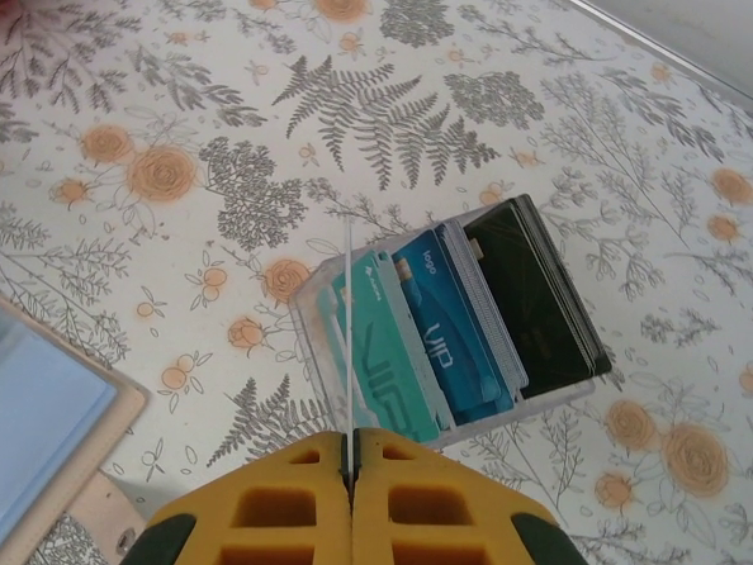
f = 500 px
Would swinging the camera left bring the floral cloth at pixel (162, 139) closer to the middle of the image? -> yes
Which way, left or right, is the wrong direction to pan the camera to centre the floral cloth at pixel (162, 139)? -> right
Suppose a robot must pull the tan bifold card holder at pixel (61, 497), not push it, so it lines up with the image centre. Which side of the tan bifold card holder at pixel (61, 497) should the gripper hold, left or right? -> right
